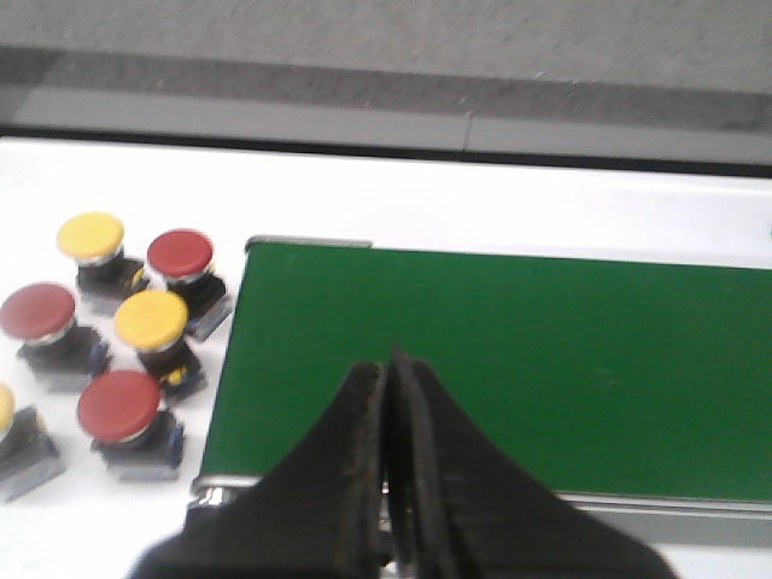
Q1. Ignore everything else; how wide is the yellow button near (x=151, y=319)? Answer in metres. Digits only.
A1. 0.037

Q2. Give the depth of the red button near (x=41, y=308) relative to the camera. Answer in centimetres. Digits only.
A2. 32.3

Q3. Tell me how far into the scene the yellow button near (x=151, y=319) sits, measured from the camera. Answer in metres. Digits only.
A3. 0.323

